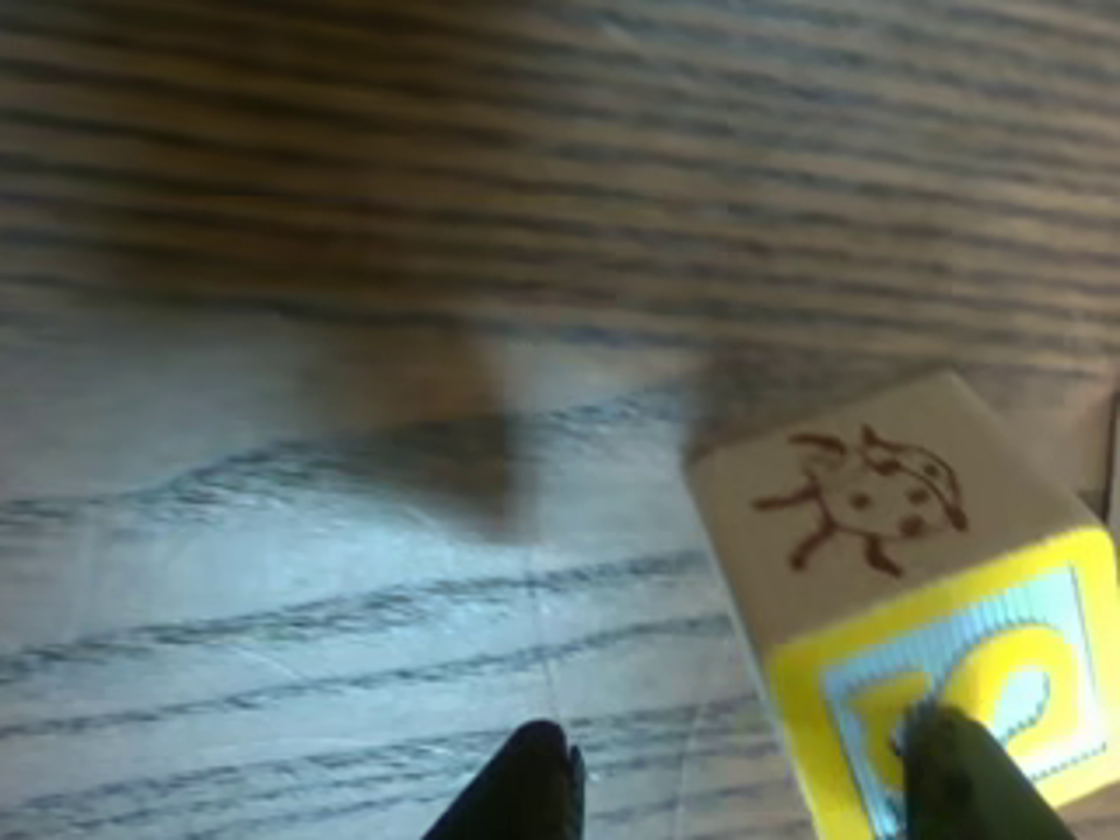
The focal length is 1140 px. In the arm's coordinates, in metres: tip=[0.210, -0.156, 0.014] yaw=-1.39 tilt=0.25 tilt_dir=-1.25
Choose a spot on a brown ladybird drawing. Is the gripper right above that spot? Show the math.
Brown ladybird drawing: pixel (880, 488)
Going straight down, the gripper lands at: (662, 601)
Offset right in the picture ≈ 0.018 m
Offset up in the picture ≈ 0.019 m
Picture right, in the arm's axes = (cos(yaw), sin(yaw)) = (cos(-1.39), sin(-1.39)) = (0.180, -0.984)
Picture up, in the arm's axes = (-sin(yaw), cos(yaw)) = (0.984, 0.180)
Move = offset right × picture right + offset up × picture up = 0.018 × (0.180, -0.984) + 0.019 × (0.984, 0.180) = (0.022, -0.014) m
Goal = tip + move = (0.210, -0.156) + (0.022, -0.014) = (0.232, -0.170) m
Length of the move = √(0.022² + (-0.014)²) = 0.026 m
Lined up (within 0.02 m)? 0.026 ≥ 0.02, so no
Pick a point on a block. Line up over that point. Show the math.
Block: pixel (918, 565)
Going straight down, the gripper lands at: (662, 601)
Offset right in the picture ≈ 0.017 m
Offset up in the picture ≈ 0.019 m
Picture right, in the arm's axes = (cos(yaw), sin(yaw)) = (cos(-1.39), sin(-1.39)) = (0.180, -0.984)
Picture up, in the arm's axes = (-sin(yaw), cos(yaw)) = (0.984, 0.180)
Move = offset right × picture right + offset up × picture up = 0.017 × (0.180, -0.984) + 0.019 × (0.984, 0.180) = (0.022, -0.013) m
Goal = tip + move = (0.210, -0.156) + (0.022, -0.013) = (0.232, -0.169) m
Length of the move = √(0.022² + (-0.013)²) = 0.026 m
Lined up before moving (within 0.02 m)? 0.026 ≥ 0.02, so no
